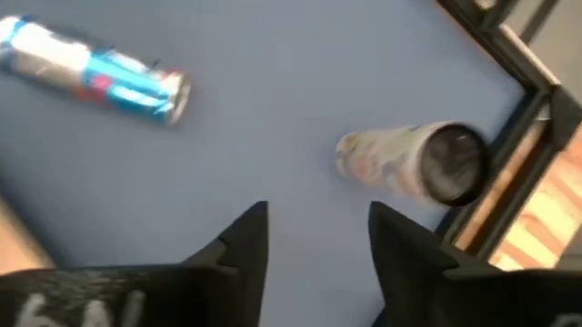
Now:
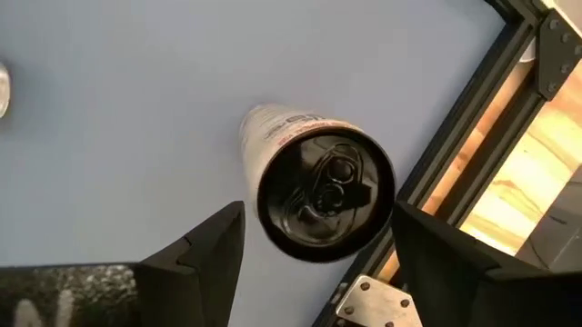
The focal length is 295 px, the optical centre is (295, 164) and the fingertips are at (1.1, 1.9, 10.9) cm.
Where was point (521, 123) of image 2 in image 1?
[542, 167]
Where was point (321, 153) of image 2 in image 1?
[450, 139]
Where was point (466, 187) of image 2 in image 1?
[499, 217]
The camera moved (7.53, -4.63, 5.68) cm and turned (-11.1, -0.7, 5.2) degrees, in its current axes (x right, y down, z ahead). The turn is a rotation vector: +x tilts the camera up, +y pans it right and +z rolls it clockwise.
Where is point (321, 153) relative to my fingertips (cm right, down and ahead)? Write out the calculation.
Match in image 1: (450, 139)
Lens distortion: small
Without the rotation = (450, 139) rotated by (11.1, 0.7, -5.2) degrees = (455, 64)
Parallax in x = 455 - 321 = 134 px
Pixels from centre = 455 - 295 = 160 px
Depth = (focal length * move right - pixels from centre * move ahead) / parallax = (295 * 7.53 - 160 * 5.68) / 134 = (2221.35 - 908.8) / 134 = 1312.55 / 134 = 9.8 cm
Right of the camera = (x - centre x) * depth / focal length = (321 - 295) * 9.8 / 295 = 0.9 cm
Down from the camera = (y - centre y) * depth / focal length = (153 - 164) * 9.8 / 295 = -0.4 cm
From the fingertips = (right, down, depth) - fingertips = (0.9, -0.4, 9.8) - (1.1, 1.9, 10.9) = (-0.2, -2.3, -1.1) cm
Is that point where the fingertips would close? no
